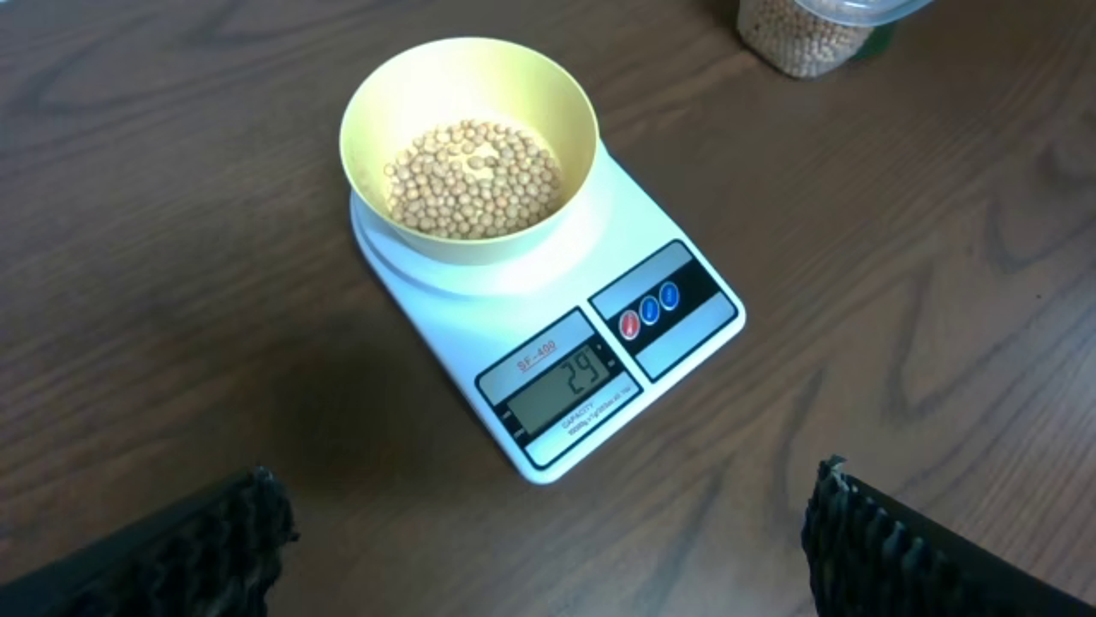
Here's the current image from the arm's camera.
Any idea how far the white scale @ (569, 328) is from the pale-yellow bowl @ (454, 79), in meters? 0.142 meters
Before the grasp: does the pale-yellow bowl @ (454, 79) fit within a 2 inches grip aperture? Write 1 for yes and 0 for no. 0
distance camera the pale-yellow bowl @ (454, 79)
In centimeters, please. 28.9 centimeters
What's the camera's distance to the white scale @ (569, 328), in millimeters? 288 millimeters
